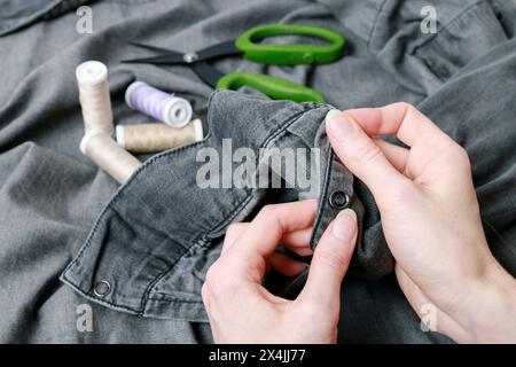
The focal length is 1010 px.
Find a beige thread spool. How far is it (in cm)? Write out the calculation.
Location: (157, 137)
Edge pixels: (117, 139), (202, 133)
Span in pixels = √((202 - 117)² + (139 - 133)²) = 85 px
Real span ≈ 6.6 cm
Depth = focal length · real span / span in pixels = 1010 · 6.6 / 85 = 78.4 cm
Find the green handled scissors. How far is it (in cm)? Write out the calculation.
Location: (258, 56)
Edge pixels: (123, 61), (338, 56)
Span in pixels = √((338 - 123)² + (61 - 56)²) = 215 px
Real span ≈ 17.7 cm
Depth = focal length · real span / span in pixels = 1010 · 17.7 / 215 = 83.1 cm
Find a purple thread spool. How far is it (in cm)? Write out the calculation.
Location: (158, 104)
Edge pixels: (126, 90), (190, 118)
Span in pixels = √((190 - 126)² + (118 - 90)²) = 70 px
Real span ≈ 5.5 cm
Depth = focal length · real span / span in pixels = 1010 · 5.5 / 70 = 79.4 cm
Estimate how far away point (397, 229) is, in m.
0.61
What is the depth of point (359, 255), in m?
0.64
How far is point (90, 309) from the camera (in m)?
0.67
